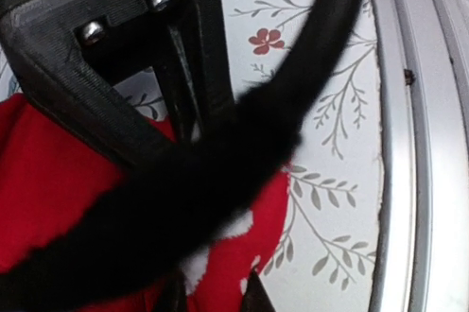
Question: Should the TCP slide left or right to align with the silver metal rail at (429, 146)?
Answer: right

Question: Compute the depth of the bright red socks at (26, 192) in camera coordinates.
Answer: 12.8 cm

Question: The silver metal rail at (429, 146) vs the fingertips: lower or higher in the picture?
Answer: higher

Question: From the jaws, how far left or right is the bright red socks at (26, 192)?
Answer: 8.5 cm to the left

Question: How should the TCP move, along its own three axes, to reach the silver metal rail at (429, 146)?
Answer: 9.2 cm to the right, 2.7 cm up, 3.8 cm forward

